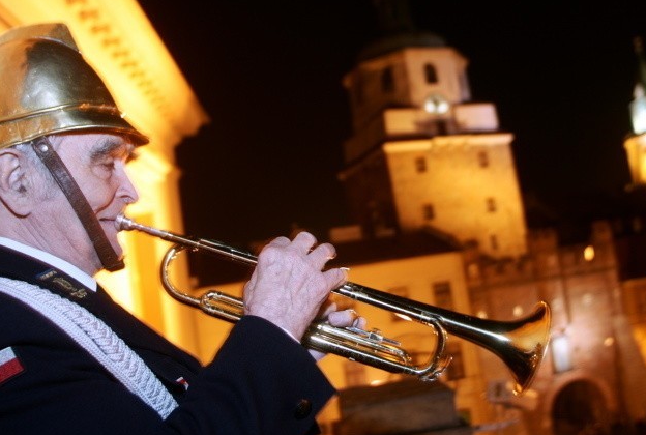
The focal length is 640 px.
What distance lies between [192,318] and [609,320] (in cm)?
2221

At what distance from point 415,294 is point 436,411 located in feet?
75.7

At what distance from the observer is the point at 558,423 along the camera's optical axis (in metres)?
30.4

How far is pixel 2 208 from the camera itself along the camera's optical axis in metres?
1.77

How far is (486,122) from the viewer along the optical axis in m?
36.3

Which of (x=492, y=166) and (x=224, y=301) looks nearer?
(x=224, y=301)

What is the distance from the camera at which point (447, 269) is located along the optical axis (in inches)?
1100

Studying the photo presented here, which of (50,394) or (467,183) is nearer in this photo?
(50,394)

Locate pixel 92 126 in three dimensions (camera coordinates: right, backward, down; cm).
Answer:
(-65, -183, -26)

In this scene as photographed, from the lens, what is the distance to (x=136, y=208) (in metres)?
11.7

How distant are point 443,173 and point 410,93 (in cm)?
515

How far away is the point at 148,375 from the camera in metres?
1.70

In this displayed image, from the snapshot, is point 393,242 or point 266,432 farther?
point 393,242

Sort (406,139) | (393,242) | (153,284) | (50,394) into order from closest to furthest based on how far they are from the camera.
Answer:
(50,394), (153,284), (393,242), (406,139)

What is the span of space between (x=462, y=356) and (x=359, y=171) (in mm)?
14749

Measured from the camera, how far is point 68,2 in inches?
335

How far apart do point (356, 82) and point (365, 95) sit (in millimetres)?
1692

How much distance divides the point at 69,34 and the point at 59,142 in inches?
20.9

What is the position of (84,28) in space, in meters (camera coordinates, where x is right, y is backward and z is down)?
(-3.34, -9.06, -2.65)

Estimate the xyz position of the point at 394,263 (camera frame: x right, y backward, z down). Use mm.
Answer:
(3069, -27133, 1959)

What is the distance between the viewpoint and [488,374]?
2588cm

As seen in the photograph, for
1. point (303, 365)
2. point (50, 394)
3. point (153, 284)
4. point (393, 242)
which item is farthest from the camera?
point (393, 242)

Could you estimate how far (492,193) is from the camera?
114 ft
